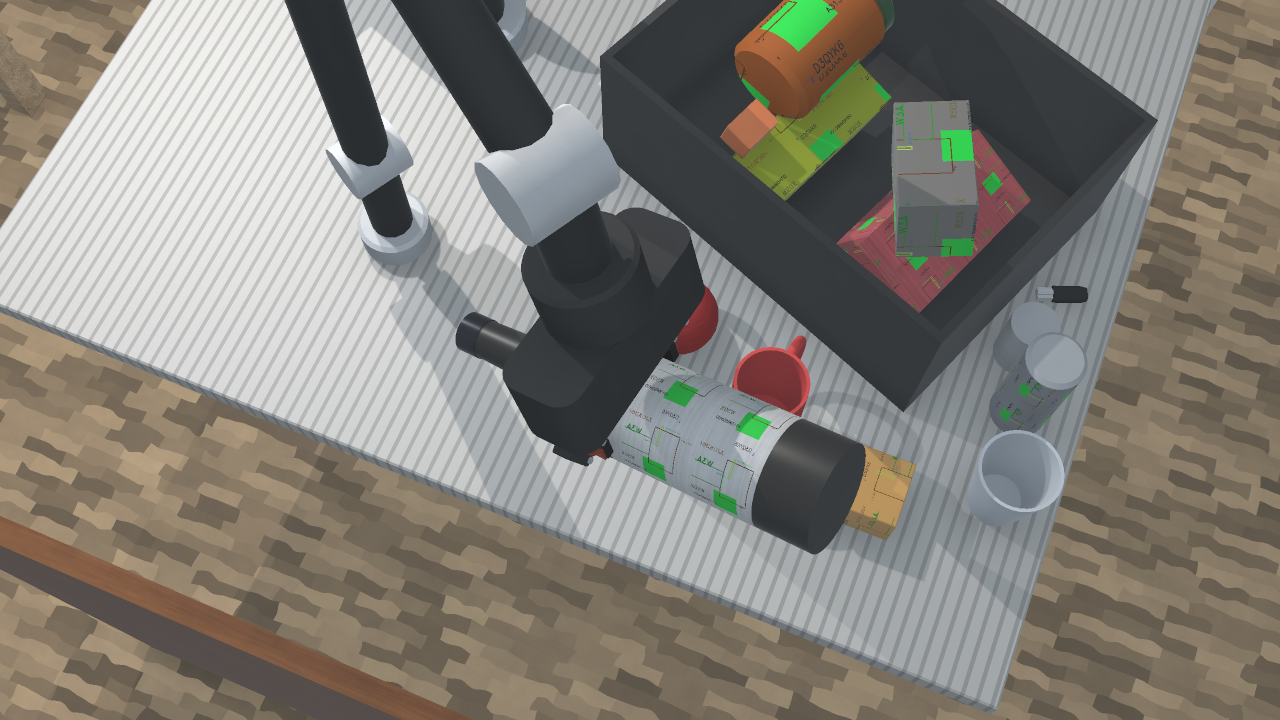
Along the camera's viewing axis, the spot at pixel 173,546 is 7.0 ft out.
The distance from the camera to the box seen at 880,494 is 3.9 ft.
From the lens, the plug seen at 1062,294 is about 4.2 ft away.
